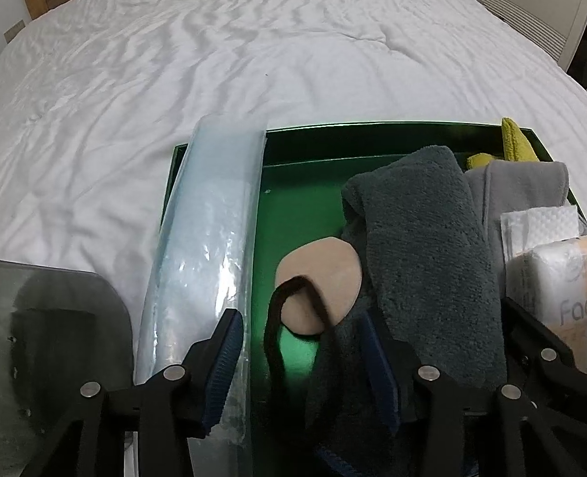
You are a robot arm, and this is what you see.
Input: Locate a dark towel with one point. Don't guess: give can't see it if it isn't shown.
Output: <432, 255>
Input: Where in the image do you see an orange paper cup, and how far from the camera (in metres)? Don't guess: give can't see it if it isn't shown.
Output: can't see it
